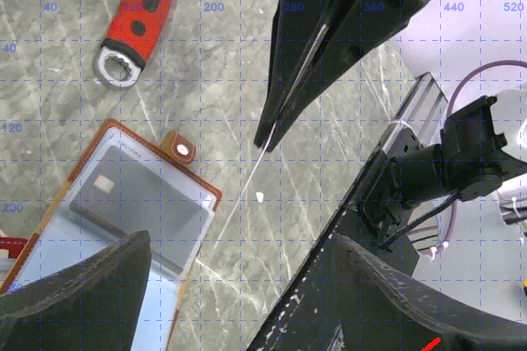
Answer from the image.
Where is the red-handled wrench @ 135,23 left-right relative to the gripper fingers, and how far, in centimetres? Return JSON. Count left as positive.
{"left_cm": 9.0}
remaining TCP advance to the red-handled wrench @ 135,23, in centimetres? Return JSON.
{"answer_cm": 21.2}
